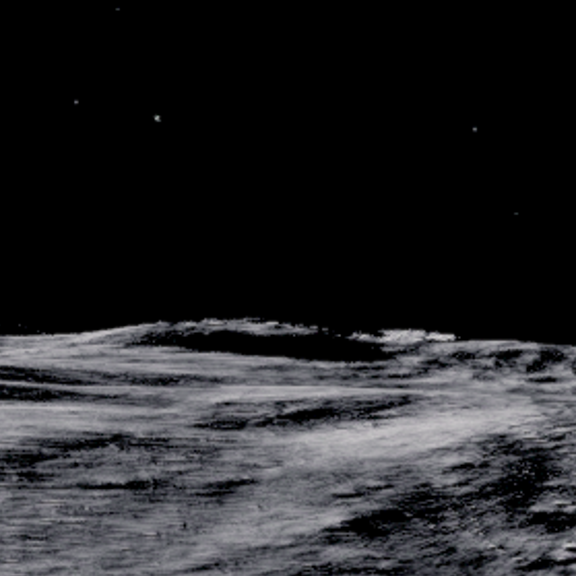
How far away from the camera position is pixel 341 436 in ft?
117

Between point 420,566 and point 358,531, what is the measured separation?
112 inches

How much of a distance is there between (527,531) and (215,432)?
21.4 metres

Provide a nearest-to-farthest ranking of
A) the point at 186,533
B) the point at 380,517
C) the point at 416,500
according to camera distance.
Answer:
the point at 186,533 < the point at 380,517 < the point at 416,500

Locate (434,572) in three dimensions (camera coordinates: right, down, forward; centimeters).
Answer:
(362, 700, 1538)

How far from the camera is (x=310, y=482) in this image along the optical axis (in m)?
23.9

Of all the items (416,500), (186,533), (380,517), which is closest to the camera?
(186,533)

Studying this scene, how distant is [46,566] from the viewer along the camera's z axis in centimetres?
1457

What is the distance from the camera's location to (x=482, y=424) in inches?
1498

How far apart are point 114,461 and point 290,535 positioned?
32.8 feet

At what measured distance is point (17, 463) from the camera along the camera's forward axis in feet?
79.5

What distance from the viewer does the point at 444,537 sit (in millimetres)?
18030

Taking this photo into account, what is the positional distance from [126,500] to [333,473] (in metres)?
7.96

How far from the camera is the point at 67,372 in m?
85.4

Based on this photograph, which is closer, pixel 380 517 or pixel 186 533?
pixel 186 533

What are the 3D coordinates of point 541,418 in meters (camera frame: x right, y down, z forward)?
(16.61, 8.69, 40.17)

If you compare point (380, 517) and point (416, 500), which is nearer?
point (380, 517)

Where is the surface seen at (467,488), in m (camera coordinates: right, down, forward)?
(6.71, 7.52, 23.24)

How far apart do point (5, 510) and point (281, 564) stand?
7.55 m

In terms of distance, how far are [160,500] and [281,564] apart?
6.29m

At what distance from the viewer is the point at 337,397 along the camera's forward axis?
5223 cm

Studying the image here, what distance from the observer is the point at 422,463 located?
27147 mm
